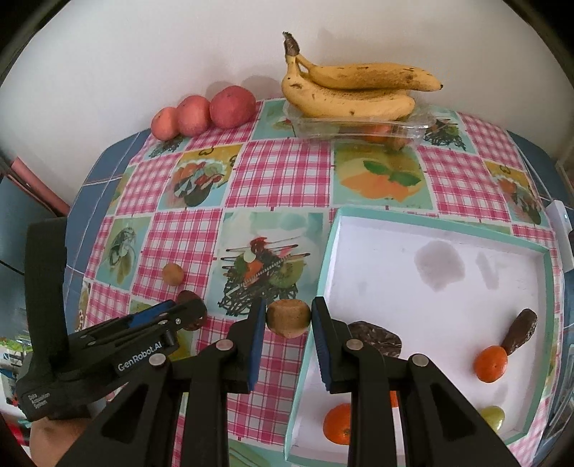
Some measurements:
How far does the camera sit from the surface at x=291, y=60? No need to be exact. 0.20 m
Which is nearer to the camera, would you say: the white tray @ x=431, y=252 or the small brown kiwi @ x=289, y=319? the small brown kiwi
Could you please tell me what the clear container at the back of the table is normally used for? It is normally used for holding or storing food and other small items.
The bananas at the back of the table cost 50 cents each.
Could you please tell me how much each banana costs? Each banana costs 50 cents.
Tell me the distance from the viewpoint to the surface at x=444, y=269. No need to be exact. 0.17 m
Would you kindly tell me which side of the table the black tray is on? The tray is actually white rather than black, and it is on the right side of the table.
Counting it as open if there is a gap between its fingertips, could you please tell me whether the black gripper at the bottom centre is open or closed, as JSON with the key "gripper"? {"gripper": "open"}
